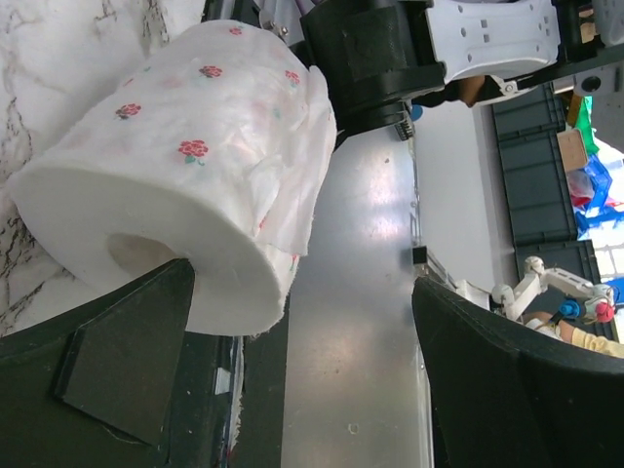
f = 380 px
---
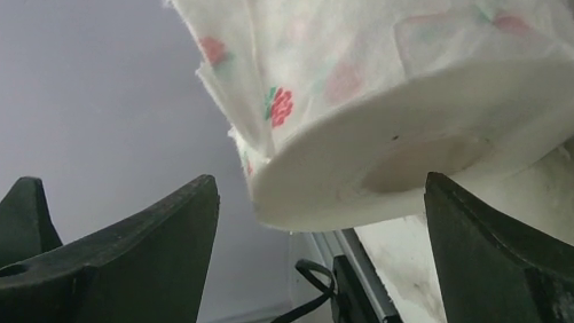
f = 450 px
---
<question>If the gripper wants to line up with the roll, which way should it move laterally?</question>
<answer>right</answer>
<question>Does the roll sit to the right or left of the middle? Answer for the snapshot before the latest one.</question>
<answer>left</answer>
